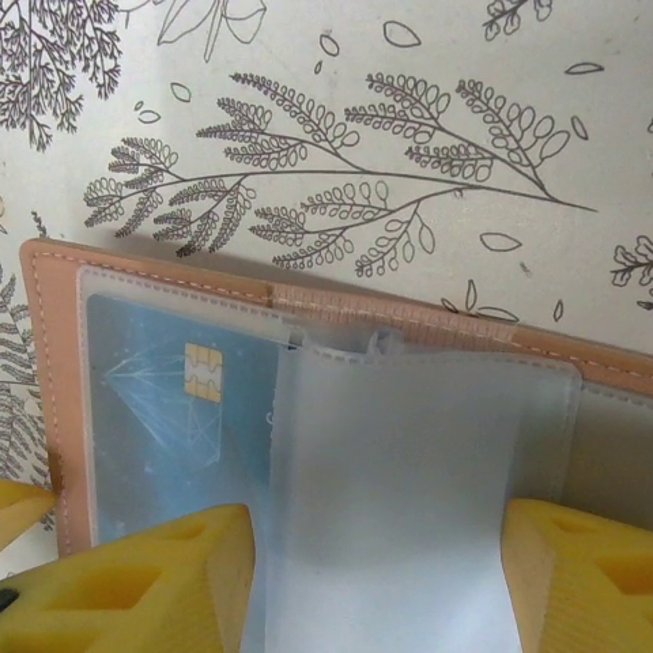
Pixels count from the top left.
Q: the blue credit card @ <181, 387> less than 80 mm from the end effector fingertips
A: Yes
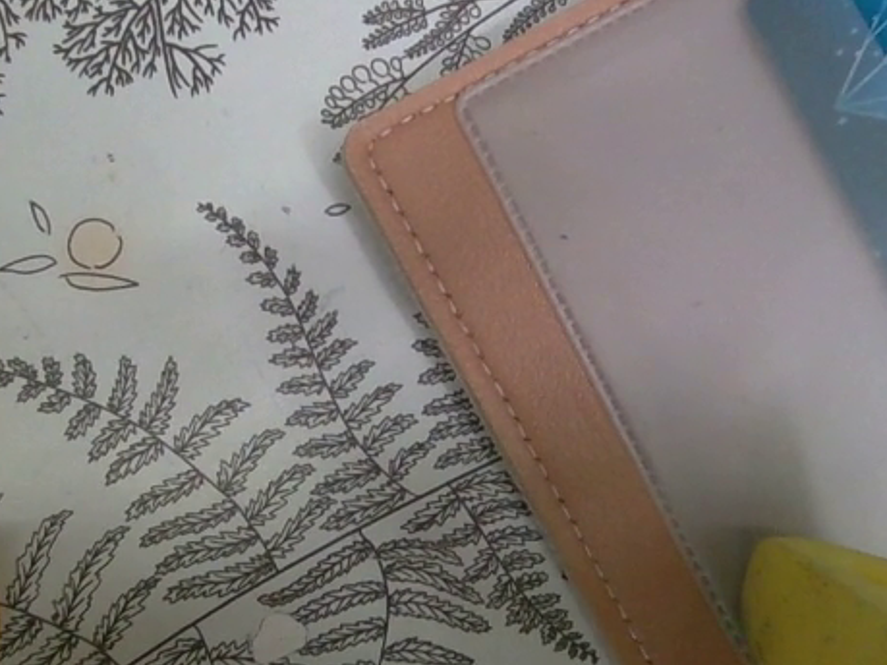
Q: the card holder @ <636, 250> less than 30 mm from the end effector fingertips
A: No
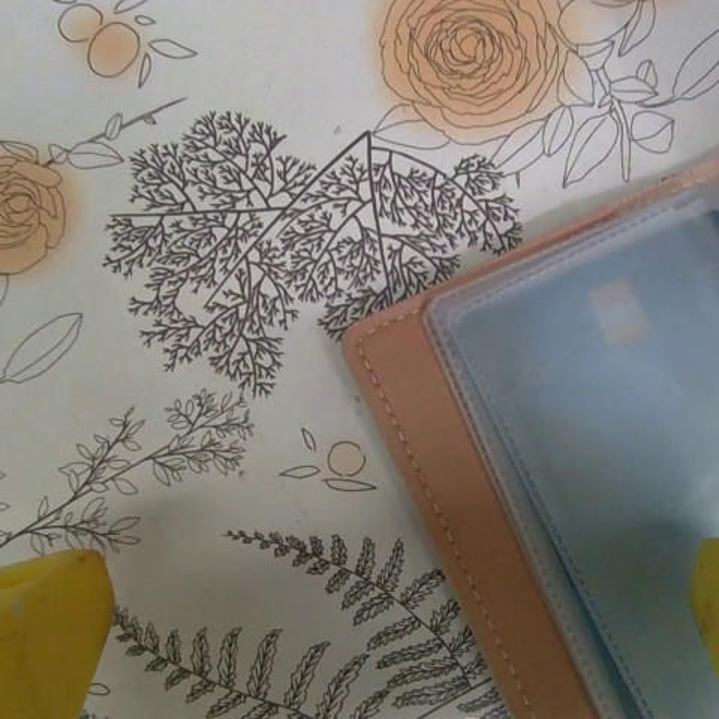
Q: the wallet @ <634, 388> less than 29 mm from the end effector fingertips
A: No
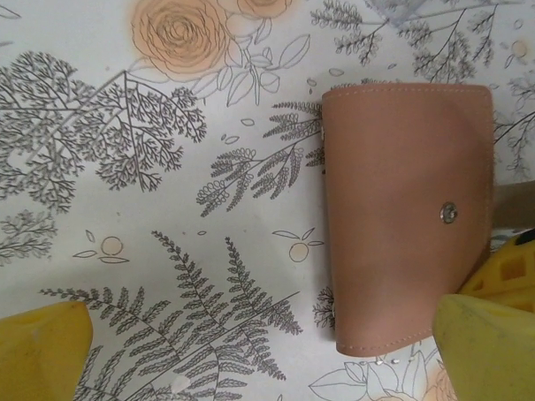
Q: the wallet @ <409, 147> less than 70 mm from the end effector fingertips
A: No
